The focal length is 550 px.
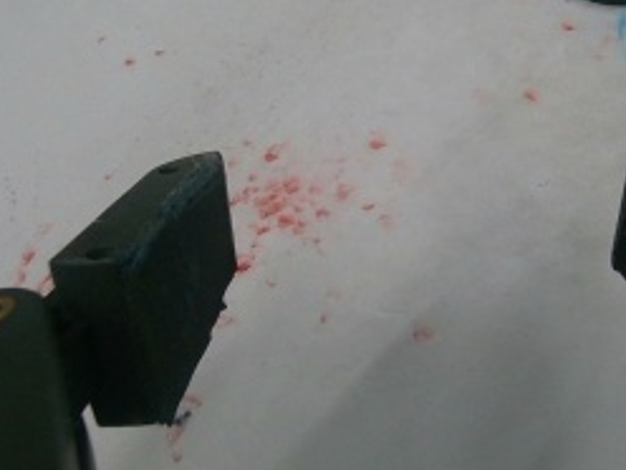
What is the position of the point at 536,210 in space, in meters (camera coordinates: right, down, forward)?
(0.055, -0.006, 0.129)

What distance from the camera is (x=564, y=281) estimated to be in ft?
0.389

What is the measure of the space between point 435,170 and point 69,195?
11.8cm

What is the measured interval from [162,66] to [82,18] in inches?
2.35

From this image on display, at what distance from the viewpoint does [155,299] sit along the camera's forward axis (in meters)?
0.083

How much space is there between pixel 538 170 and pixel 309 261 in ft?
0.210

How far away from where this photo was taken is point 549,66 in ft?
0.488

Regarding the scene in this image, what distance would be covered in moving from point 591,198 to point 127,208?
0.337ft

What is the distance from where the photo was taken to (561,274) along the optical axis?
120 mm

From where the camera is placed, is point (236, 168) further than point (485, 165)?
Yes

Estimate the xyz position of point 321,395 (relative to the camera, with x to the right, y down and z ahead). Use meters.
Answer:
(0.002, 0.036, 0.126)

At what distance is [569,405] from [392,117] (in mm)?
92

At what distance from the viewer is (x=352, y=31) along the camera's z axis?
0.183m

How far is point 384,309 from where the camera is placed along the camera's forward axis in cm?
13.1

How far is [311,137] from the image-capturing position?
16.6 centimetres

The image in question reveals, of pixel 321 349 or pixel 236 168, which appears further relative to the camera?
pixel 236 168

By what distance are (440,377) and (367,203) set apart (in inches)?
2.01

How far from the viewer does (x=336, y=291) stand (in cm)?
13.8

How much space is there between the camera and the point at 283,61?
18.6cm

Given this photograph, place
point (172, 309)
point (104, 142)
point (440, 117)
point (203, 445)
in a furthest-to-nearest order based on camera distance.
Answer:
point (104, 142) → point (440, 117) → point (203, 445) → point (172, 309)

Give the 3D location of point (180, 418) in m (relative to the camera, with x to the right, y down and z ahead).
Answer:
(-0.030, 0.043, 0.136)

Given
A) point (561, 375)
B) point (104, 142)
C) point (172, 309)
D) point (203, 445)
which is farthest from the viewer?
point (104, 142)
